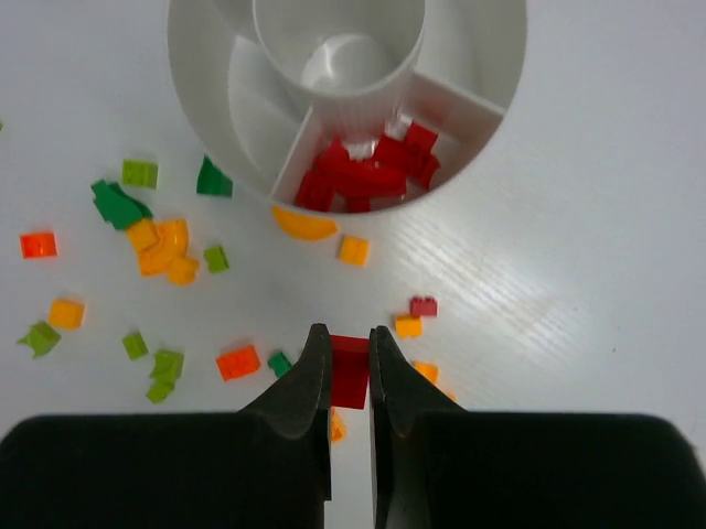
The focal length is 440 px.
Q1. Estimate how far from the lens the spot at pixel (343,278) is. I need it in centimeters. Round it. Digits only.
A1. 28

Q2. Find the real distance, not the image one, between the spot at pixel (524,309) and the spot at pixel (248,260). I need it in centimeters. Round it. Digits only.
A2. 18

Q3. Could you estimate how far the spot at pixel (98,230) is from the camera, in centimeters? Round it. Digits only.
A3. 28

